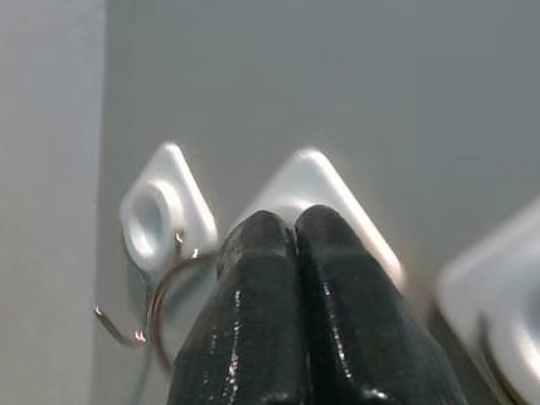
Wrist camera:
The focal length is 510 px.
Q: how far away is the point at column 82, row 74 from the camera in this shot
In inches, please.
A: 9.3
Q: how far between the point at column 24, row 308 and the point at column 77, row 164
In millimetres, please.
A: 106
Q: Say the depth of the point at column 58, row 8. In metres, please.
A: 0.255
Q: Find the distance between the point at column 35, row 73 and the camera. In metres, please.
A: 0.276
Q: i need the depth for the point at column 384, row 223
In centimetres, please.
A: 12.1
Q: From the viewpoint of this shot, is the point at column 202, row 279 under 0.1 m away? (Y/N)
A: N.
